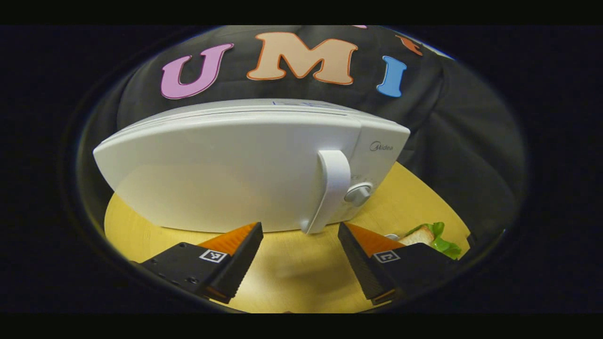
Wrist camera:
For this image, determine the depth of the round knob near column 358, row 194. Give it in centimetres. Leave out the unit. 17.9
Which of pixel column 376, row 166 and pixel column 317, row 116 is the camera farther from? pixel column 376, row 166
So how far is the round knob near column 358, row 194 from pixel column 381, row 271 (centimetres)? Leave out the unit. 13.1
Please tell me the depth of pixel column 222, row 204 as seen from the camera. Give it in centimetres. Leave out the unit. 15.8
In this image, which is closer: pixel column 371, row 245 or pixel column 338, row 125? pixel column 371, row 245
